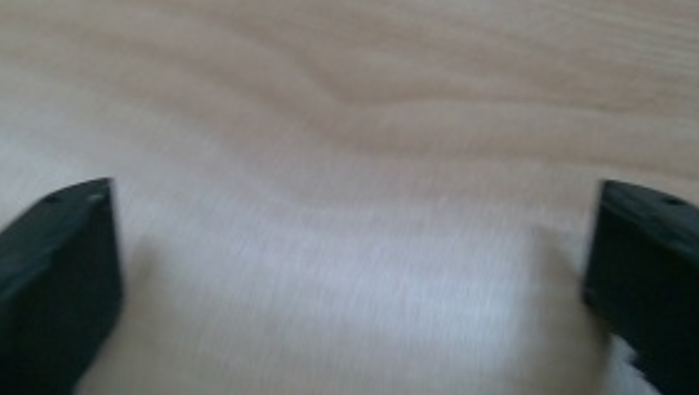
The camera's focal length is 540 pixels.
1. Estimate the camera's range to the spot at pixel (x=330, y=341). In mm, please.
98 mm
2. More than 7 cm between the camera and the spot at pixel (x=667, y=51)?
yes
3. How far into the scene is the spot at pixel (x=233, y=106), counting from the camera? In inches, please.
4.5 in
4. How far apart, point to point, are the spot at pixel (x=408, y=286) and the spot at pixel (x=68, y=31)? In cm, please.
9.4 cm
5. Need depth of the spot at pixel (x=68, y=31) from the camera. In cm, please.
11.8 cm
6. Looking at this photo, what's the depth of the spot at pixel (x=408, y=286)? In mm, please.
103 mm
